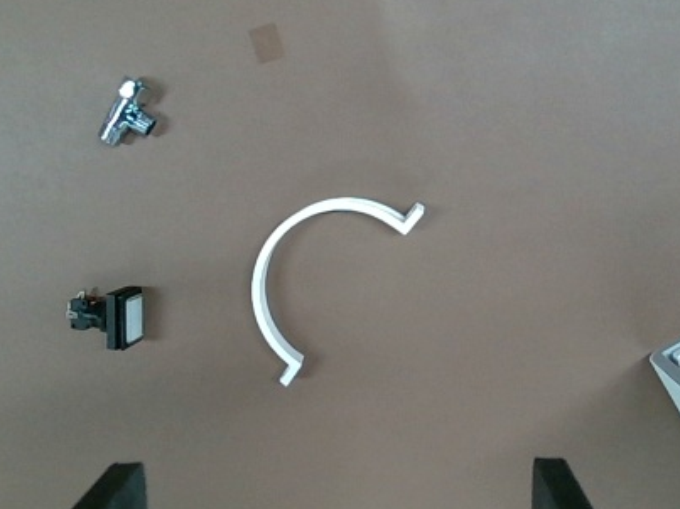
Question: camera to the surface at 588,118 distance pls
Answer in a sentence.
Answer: It's roughly 21.3 in from the lens.

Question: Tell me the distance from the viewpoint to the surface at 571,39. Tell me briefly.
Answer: Roughly 20.8 in from the viewpoint.

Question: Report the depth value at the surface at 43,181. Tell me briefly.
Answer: 22.9 in or so.

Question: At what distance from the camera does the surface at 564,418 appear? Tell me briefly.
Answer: Maybe 23.4 in.

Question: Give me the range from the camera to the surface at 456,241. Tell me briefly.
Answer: Roughly 22.4 in from the viewpoint.

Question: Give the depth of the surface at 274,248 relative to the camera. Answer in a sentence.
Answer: It's 22.8 in away.

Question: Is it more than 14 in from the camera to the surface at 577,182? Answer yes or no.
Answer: Yes.

